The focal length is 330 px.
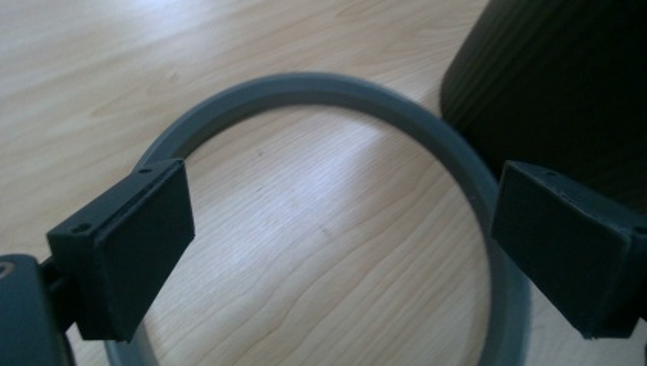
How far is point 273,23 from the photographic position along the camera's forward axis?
29.0 centimetres

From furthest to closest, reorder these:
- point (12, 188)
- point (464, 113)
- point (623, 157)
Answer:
point (464, 113), point (12, 188), point (623, 157)

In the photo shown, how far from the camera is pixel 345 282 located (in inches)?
8.22

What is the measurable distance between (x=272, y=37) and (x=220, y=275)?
0.657 ft

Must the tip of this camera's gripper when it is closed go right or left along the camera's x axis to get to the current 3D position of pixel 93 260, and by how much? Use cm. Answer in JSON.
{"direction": "left", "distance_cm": 4.5}

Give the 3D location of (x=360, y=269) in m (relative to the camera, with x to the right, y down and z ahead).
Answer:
(0.024, 0.056, 0.214)

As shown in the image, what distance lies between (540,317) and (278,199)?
0.19 metres

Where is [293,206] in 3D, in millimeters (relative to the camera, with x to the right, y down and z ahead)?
(-20, 16, 223)

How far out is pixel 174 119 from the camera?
0.24 meters

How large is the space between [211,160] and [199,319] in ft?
0.33

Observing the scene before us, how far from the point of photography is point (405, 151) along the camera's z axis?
0.842 feet

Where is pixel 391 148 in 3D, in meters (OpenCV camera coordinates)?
(0.053, -0.026, 0.256)

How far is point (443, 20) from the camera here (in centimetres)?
32.9

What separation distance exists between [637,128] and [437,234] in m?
0.12

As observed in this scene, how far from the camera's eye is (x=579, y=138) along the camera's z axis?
17.7 cm

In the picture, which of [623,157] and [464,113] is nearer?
[623,157]

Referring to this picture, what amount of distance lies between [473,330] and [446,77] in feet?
0.65

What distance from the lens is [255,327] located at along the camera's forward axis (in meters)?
0.19

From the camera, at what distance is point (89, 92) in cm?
23.3

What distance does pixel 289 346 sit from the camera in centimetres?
18.9

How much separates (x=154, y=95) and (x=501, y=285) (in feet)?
0.91

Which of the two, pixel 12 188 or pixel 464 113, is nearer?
pixel 12 188

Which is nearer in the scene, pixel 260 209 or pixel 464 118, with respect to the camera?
pixel 260 209

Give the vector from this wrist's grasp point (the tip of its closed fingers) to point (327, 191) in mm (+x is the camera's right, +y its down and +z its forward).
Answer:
(-2, 11, 125)

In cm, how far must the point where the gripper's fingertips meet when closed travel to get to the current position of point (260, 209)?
12.2

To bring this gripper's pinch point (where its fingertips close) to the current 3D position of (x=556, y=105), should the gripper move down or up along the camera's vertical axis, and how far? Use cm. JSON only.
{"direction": "up", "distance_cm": 3.8}

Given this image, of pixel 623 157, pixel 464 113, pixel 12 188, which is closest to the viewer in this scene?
pixel 623 157
